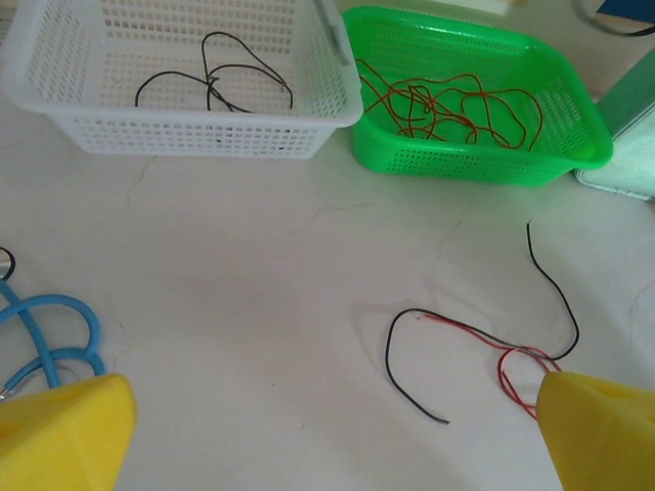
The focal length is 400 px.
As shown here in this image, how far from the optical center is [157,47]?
555 millimetres

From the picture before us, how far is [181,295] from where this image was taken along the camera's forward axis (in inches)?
15.97

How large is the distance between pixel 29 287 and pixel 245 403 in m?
0.232

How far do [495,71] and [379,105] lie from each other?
219mm

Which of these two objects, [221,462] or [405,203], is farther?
[405,203]

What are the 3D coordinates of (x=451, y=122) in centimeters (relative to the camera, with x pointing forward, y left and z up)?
(62.7, -19.3, 19.2)

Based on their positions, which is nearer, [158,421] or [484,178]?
[158,421]

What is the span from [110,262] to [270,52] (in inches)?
15.16

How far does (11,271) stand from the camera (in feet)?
1.240

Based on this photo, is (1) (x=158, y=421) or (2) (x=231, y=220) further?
(2) (x=231, y=220)

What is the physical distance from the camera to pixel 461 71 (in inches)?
25.71

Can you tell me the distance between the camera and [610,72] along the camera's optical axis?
2.547 feet

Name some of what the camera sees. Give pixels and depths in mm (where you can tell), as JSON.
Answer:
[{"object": "loose red wire", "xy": [512, 362]}, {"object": "green perforated plastic basket", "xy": [461, 165], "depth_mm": 515}, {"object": "loose black wire", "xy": [387, 358]}]

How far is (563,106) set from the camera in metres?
0.606

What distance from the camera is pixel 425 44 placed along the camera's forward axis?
614 millimetres

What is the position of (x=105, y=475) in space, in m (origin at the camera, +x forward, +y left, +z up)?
(0.084, 0.047, -0.049)

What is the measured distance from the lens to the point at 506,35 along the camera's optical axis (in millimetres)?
620

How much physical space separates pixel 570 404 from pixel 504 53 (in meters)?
0.691
